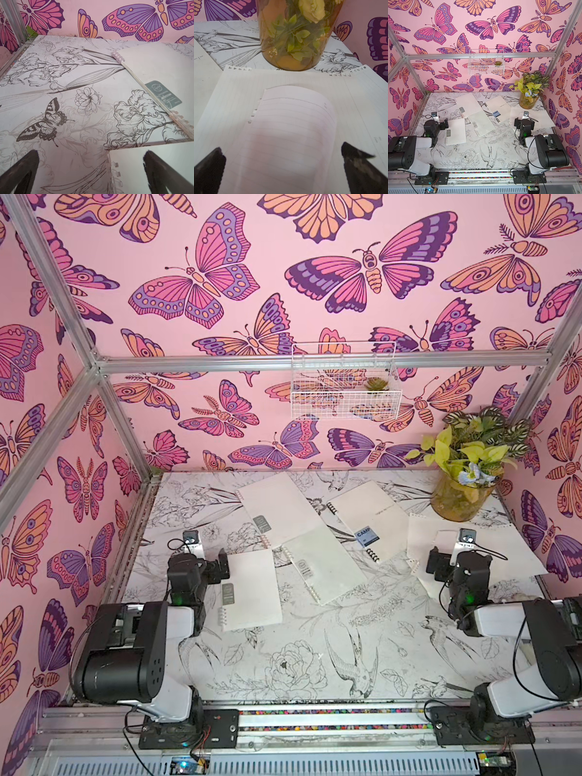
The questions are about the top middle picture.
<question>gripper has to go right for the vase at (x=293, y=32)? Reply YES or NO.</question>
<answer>YES</answer>
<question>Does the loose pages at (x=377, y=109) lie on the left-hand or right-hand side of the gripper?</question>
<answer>right</answer>
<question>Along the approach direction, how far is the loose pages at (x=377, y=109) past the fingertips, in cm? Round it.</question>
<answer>11</answer>
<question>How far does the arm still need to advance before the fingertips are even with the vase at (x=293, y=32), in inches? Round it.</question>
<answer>6</answer>
